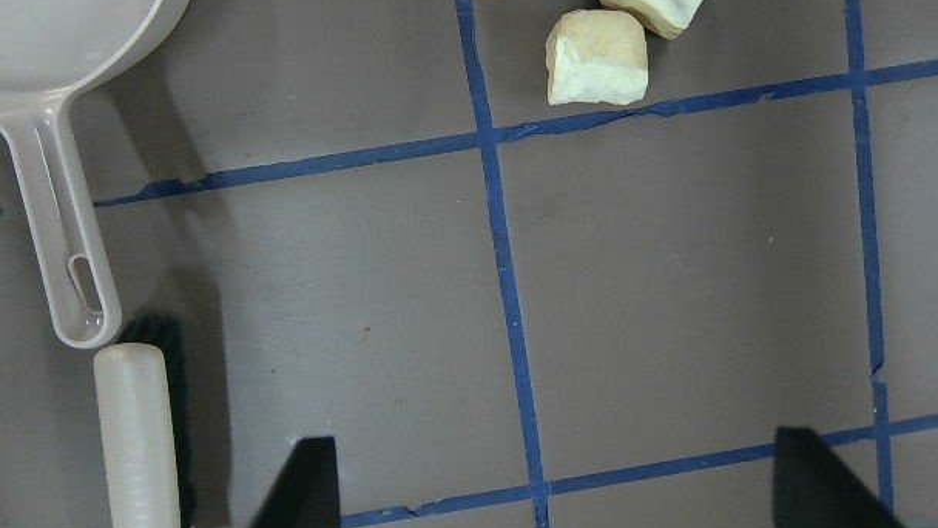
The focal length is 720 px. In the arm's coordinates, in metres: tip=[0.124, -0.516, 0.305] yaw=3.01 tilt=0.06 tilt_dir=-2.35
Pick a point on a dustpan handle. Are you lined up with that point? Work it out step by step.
Dustpan handle: at (84, 301)
Spot straight below the gripper: (500, 252)
Gap right in the image ≈ -0.217 m
Gap up in the image ≈ -0.007 m
Image right, in the arm's axes = (cos(yaw), sin(yaw)) = (cos(3.01), sin(3.01)) = (-0.991, 0.131)
Image up, in the arm's axes = (-sin(yaw), cos(yaw)) = (-0.131, -0.991)
Move = gap right * image right + gap up * image up = -0.217 * (-0.991, 0.131) + (-0.007) * (-0.131, -0.991) = (0.216, -0.021) m
New position = tip + move = (0.124, -0.516) + (0.216, -0.021) = (0.340, -0.537) m
Length of the move = sqrt(0.216^2 + (-0.021)^2) = 0.217 m
Lined up (within 0.02 m)? 0.217 >= 0.02, so no
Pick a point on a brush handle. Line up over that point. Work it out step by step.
Brush handle: at (131, 382)
Spot straight below the gripper: (500, 252)
Gap right in the image ≈ -0.209 m
Gap up in the image ≈ -0.059 m
Image right, in the arm's axes = (cos(yaw), sin(yaw)) = (cos(3.01), sin(3.01)) = (-0.991, 0.131)
Image up, in the arm's axes = (-sin(yaw), cos(yaw)) = (-0.131, -0.991)
Move = gap right * image right + gap up * image up = -0.209 * (-0.991, 0.131) + (-0.059) * (-0.131, -0.991) = (0.215, 0.031) m
New position = tip + move = (0.124, -0.516) + (0.215, 0.031) = (0.339, -0.485) m
Length of the move = sqrt(0.215^2 + 0.031^2) = 0.217 m
Lined up before the move (within 0.02 m)? 0.217 >= 0.02, so no
